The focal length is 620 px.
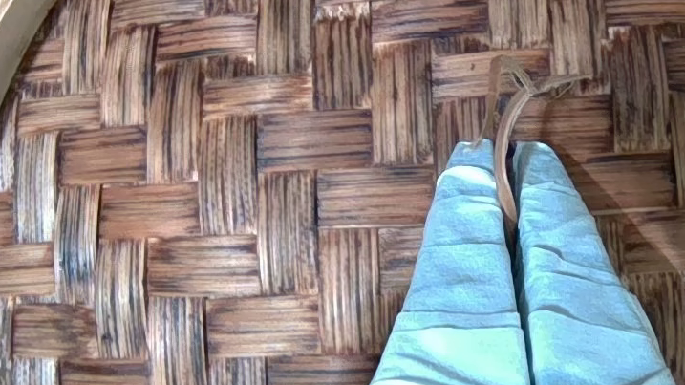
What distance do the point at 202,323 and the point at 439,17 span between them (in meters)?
0.09

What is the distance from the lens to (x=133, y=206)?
165 millimetres

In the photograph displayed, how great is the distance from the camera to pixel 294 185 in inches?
6.06

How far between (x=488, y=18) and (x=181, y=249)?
9.4cm

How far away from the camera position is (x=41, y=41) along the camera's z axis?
17.7cm

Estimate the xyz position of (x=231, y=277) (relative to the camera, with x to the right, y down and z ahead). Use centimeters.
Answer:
(-2.6, 2.0, 15.7)

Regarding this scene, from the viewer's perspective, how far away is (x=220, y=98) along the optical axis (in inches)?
6.35

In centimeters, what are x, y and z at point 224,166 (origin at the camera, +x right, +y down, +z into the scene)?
(-2.8, -0.6, 15.9)

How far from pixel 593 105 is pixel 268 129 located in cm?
7.9

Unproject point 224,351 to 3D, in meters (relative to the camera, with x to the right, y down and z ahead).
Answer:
(-0.027, 0.038, 0.156)

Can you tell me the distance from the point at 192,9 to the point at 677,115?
123mm

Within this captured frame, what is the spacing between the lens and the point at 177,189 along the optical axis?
16.2 centimetres

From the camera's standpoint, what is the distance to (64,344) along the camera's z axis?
0.552 ft

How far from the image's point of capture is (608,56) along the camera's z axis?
13.9cm

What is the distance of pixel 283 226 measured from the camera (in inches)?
6.06

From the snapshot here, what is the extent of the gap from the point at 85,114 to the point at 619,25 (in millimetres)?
135

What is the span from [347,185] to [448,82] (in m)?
0.04

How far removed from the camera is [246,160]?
0.16 meters
